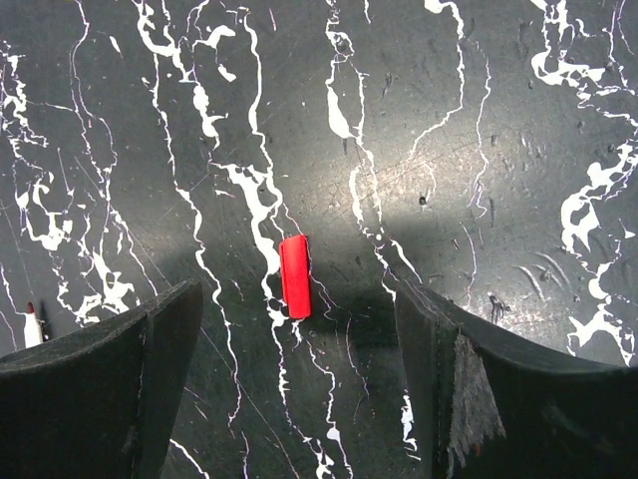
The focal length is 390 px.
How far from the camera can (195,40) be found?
0.685ft

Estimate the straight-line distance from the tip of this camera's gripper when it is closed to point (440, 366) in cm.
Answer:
6.5

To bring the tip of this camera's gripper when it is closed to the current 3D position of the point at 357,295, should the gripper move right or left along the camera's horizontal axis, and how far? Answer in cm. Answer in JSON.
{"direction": "right", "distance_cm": 2.7}

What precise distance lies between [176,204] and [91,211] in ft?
0.179

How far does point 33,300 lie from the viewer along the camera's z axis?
23.6 cm

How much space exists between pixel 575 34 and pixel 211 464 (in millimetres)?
288

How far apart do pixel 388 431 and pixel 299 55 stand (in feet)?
0.655

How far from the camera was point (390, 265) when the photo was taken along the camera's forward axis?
0.650 ft

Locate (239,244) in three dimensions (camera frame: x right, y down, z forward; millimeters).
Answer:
(-43, 1, 211)

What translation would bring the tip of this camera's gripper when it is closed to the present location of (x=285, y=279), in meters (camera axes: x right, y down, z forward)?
(-0.009, 0.002, 0.053)

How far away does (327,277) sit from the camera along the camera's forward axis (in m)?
0.204

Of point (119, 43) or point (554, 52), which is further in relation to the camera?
point (119, 43)

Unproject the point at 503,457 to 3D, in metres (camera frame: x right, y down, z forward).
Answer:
(0.034, 0.040, 0.072)

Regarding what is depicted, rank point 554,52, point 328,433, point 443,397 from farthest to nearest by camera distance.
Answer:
point 328,433
point 554,52
point 443,397

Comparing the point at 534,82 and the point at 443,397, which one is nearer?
the point at 443,397

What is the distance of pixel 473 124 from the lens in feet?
0.614

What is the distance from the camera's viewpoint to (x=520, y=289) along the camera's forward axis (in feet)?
0.617

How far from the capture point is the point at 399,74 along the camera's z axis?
19.2cm

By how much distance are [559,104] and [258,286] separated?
0.172 m

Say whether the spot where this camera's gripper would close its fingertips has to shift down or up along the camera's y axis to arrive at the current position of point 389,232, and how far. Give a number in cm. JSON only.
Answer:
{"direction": "up", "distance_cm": 2.2}

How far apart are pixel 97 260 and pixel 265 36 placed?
0.157 m

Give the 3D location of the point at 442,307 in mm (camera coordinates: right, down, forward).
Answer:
(34, 18, 109)

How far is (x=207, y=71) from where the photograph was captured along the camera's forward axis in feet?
0.684

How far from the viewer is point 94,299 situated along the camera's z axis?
9.02 inches

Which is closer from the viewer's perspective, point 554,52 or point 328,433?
point 554,52

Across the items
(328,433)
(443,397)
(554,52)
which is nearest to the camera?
(443,397)

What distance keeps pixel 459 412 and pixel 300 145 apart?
0.495ft
